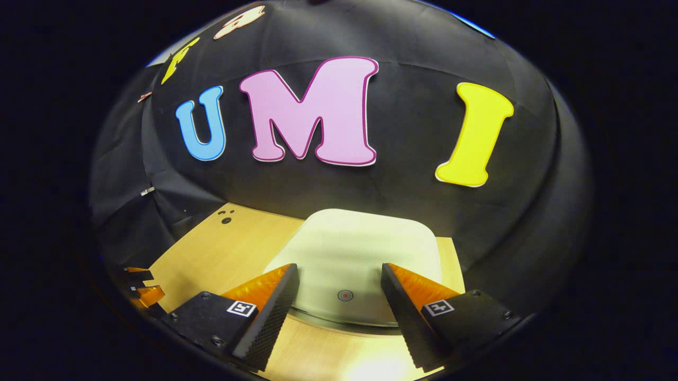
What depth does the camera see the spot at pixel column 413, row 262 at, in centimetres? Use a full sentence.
In camera coordinates, the spot at pixel column 413, row 262 has a depth of 17.8 centimetres.
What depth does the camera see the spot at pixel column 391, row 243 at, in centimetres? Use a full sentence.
In camera coordinates, the spot at pixel column 391, row 243 has a depth of 21.1 centimetres.
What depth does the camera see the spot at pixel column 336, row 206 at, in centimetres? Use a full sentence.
In camera coordinates, the spot at pixel column 336, row 206 has a depth of 54.0 centimetres.
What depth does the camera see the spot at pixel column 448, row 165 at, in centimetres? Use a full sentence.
In camera coordinates, the spot at pixel column 448, row 165 has a depth of 34.1 centimetres.
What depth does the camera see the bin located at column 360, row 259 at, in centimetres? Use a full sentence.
In camera coordinates, the bin located at column 360, row 259 has a depth of 18.9 centimetres.
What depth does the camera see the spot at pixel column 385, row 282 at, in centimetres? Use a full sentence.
In camera coordinates, the spot at pixel column 385, row 282 has a depth of 13.0 centimetres.
